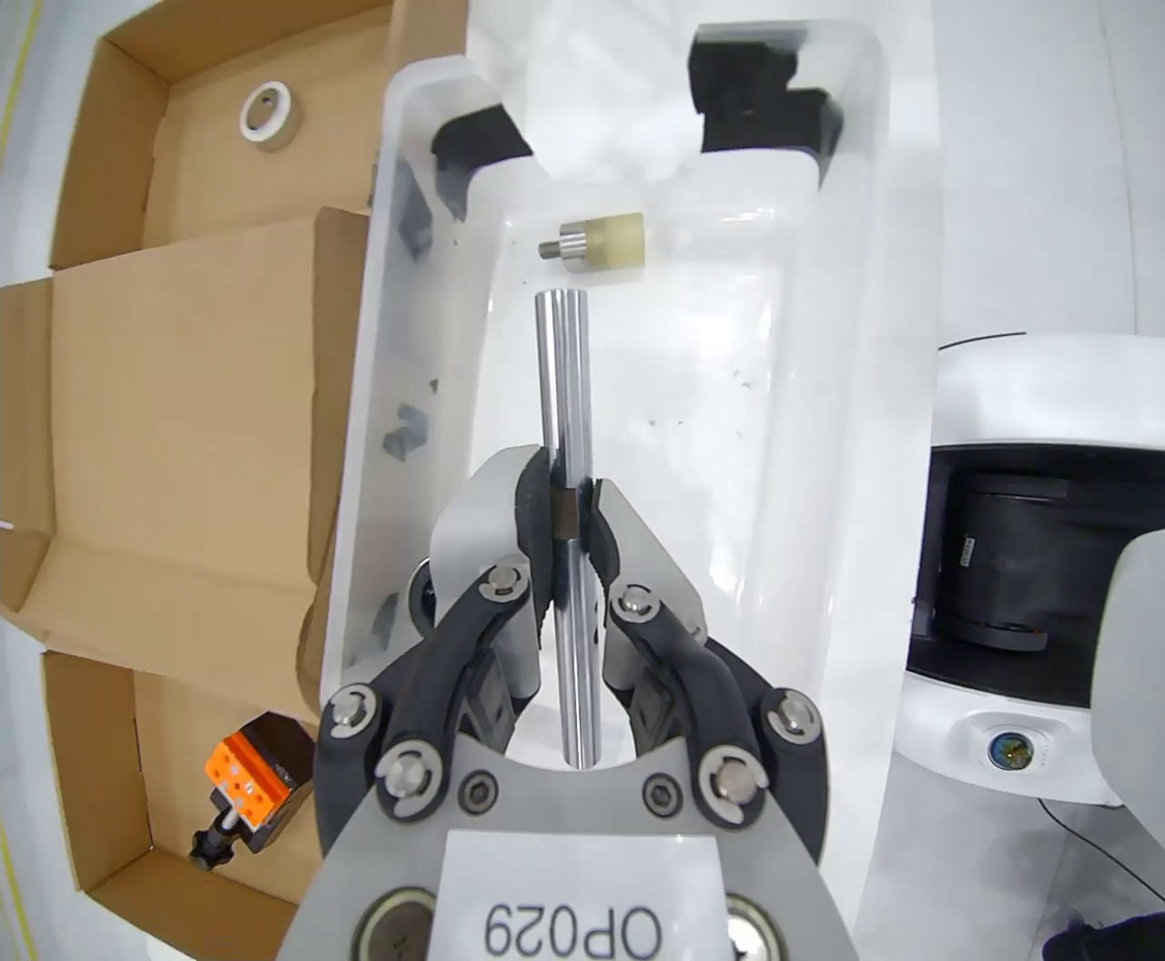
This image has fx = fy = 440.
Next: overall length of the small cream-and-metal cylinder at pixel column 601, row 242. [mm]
60 millimeters.
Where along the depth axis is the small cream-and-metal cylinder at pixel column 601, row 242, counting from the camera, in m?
0.238 meters.
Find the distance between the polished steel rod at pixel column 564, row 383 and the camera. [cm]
12.5 centimeters.
